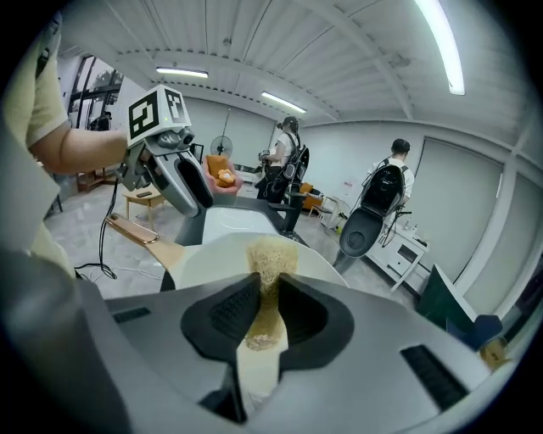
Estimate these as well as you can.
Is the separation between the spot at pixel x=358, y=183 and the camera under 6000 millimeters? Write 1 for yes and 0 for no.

1

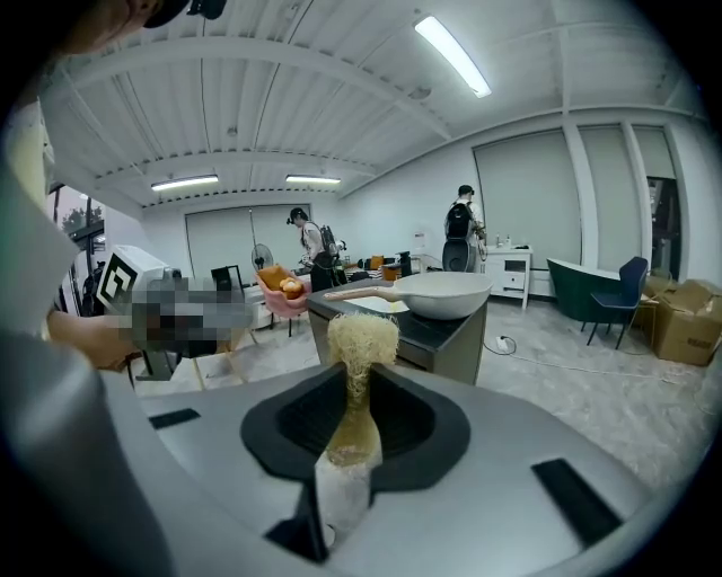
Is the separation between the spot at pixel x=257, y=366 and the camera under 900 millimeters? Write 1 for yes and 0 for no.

0

